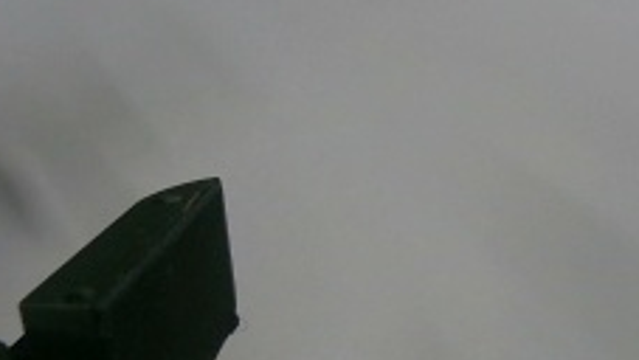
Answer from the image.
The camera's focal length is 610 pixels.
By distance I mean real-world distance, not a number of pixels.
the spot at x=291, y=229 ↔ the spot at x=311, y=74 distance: 95 mm
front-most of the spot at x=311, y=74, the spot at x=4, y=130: the spot at x=311, y=74
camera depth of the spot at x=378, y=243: 260 mm
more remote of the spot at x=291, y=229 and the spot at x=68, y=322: the spot at x=291, y=229
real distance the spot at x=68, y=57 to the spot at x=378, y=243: 257 mm
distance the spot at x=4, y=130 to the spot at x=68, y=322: 362 mm
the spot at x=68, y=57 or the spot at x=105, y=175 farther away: the spot at x=68, y=57
